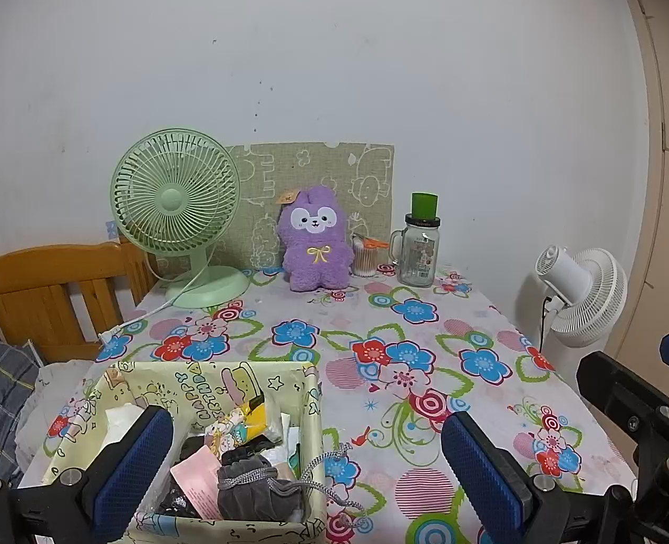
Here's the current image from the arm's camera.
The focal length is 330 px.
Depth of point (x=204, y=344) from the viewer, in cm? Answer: That's 45.2cm.
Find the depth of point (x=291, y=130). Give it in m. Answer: Looks like 0.653m.
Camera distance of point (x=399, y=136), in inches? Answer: I'd estimate 27.1in.
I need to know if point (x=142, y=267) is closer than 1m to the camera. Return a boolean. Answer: true
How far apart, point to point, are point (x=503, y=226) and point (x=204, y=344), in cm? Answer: I get 78.5cm.
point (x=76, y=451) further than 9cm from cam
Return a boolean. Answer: true
